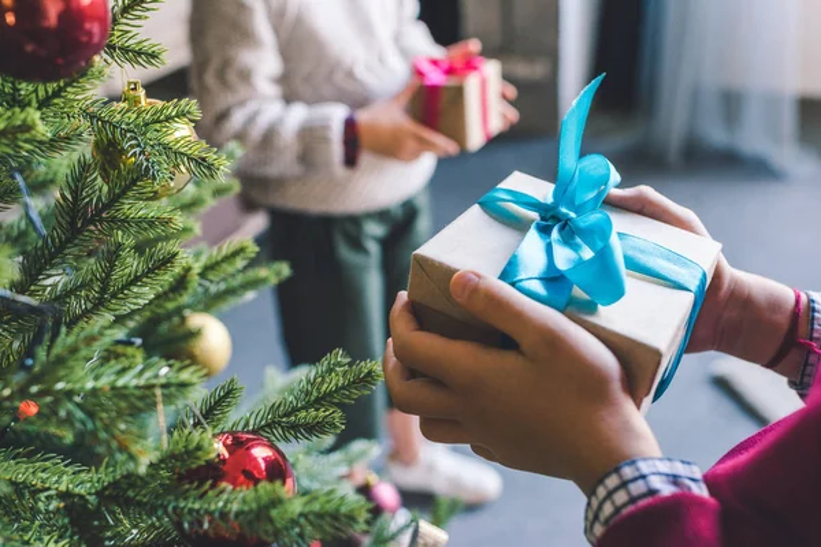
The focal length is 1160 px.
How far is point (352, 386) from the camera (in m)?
0.616
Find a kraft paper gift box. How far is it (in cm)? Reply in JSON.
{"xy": [615, 323], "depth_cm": 57.5}
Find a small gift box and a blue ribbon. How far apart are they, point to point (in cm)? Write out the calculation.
Small gift box: pixel (574, 263), depth ≈ 58.6 cm
Blue ribbon: pixel (586, 235), depth ≈ 60.8 cm
Difference across the image ≈ 1.7 cm
Depth difference = 60.8 − 58.6 = 2.2 cm
Total distance = √(difference across the image² + depth difference²) = √(1.7² + 2.2²) = 2.8 cm
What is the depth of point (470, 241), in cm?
63.0
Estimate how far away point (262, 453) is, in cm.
58.6
